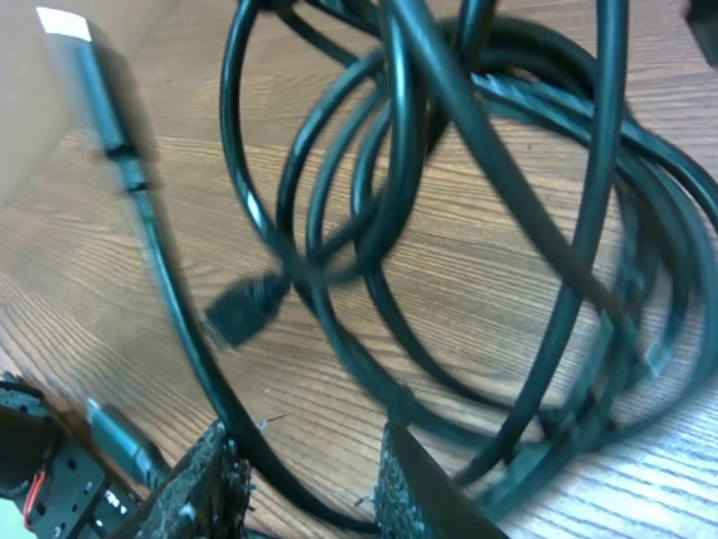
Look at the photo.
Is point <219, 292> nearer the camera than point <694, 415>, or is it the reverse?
Pretty sure it's point <694, 415>.

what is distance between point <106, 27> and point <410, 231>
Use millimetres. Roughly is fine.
It's about 849mm.

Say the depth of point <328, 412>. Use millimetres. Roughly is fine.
Approximately 358mm.

